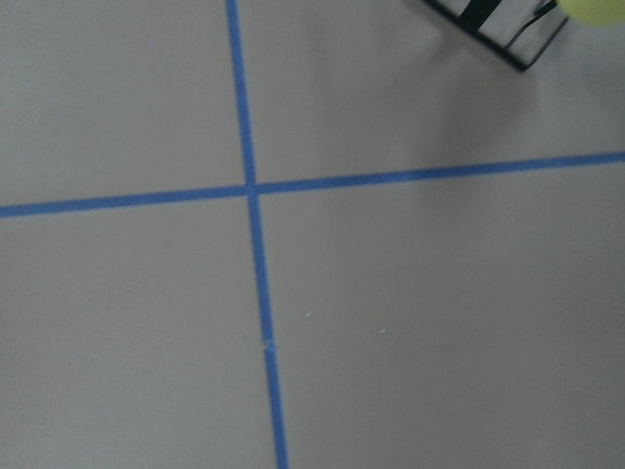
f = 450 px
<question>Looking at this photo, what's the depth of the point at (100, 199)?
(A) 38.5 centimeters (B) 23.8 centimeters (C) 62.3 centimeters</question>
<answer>(A)</answer>
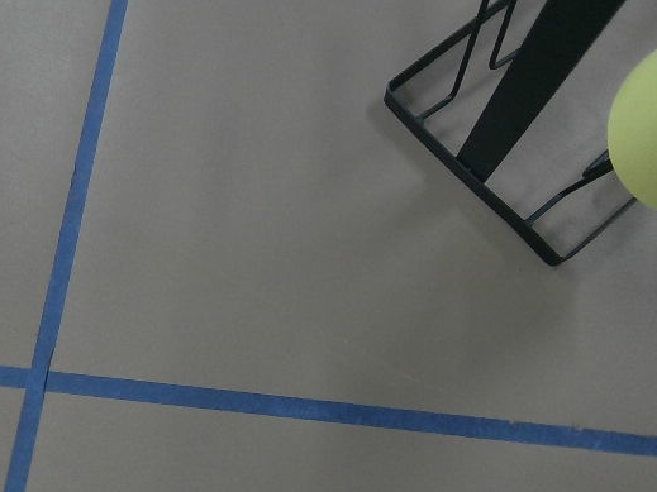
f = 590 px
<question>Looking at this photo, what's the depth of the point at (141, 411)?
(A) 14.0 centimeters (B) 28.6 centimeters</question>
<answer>(B)</answer>
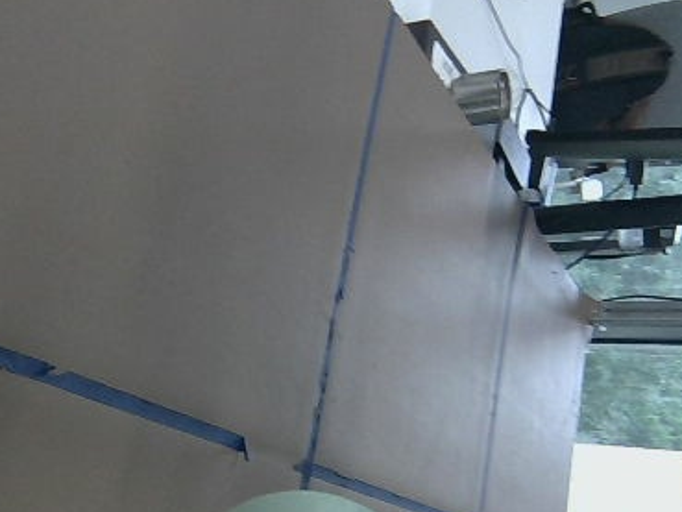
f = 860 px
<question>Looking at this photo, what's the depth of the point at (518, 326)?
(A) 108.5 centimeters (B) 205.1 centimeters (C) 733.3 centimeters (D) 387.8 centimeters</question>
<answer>(A)</answer>
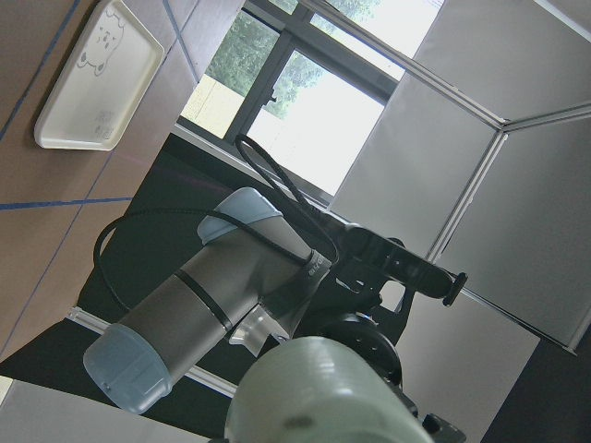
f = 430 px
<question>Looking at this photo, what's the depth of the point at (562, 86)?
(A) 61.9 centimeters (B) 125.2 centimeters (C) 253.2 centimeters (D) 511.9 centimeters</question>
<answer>(C)</answer>
